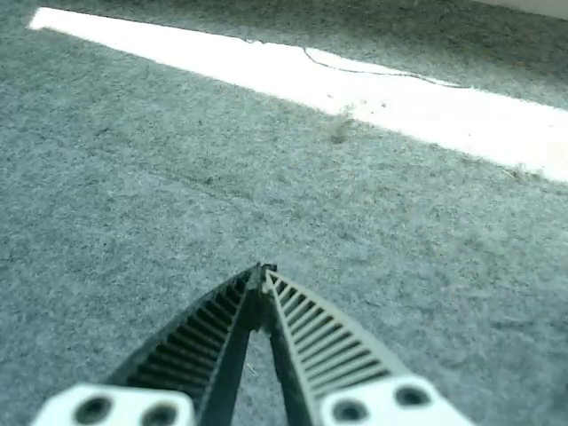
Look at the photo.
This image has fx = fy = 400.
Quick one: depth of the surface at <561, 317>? roughly 210 mm
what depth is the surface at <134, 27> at roughly 349 mm
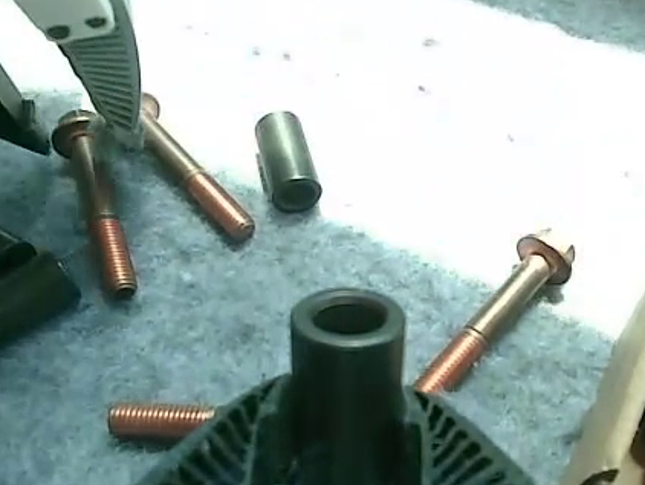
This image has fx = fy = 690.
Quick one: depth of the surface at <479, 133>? roughly 268 mm
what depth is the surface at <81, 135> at roughly 251 mm
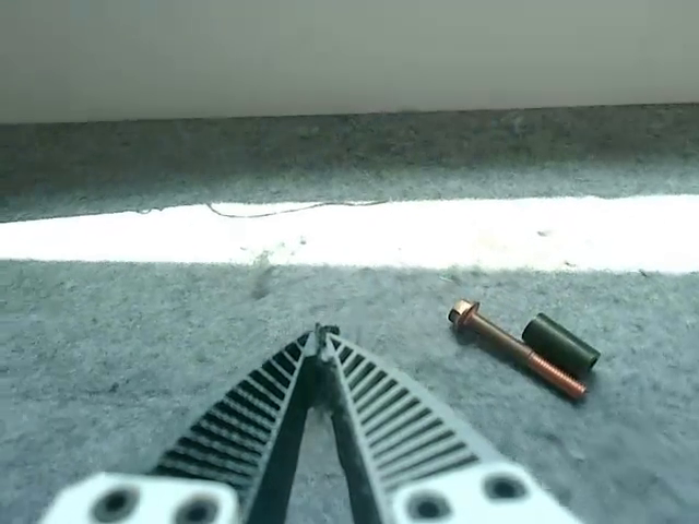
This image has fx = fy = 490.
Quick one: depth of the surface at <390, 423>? roughly 94 mm
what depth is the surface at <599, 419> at roughly 233 mm
